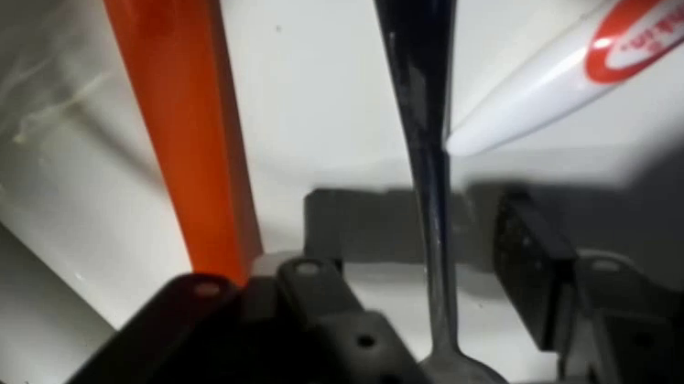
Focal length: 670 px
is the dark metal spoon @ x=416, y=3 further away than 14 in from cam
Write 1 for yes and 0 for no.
0
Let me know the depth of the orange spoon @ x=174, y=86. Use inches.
6
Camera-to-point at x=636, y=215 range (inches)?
7
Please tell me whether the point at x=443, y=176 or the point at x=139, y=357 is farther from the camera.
point at x=443, y=176
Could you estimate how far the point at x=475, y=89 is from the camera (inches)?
6
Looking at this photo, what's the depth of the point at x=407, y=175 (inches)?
7
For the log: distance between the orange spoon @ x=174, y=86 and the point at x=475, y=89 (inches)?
3
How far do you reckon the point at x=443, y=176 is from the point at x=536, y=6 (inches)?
2
